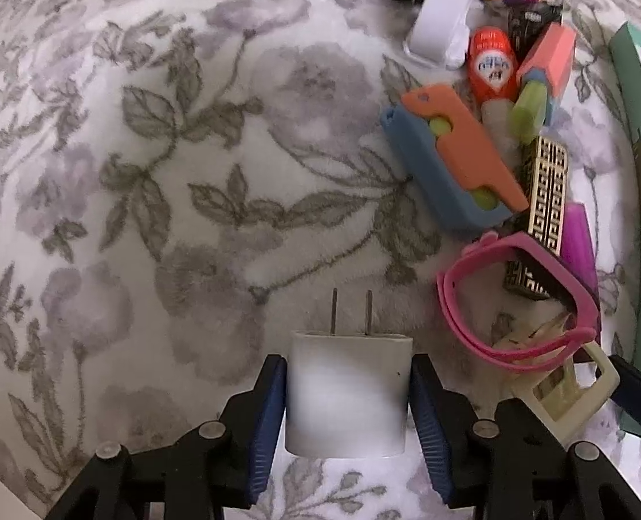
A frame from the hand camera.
### Camera-to-point at <631, 321> range? Give it in millimetres.
139 millimeters

### how far is the point at <529, 453> from the point at <631, 321> in real life
Give it in millimetres.
147 millimeters

### Distance of the point at <402, 82> relative to the point at <310, 173>? Give it in millimetres.
73 millimeters

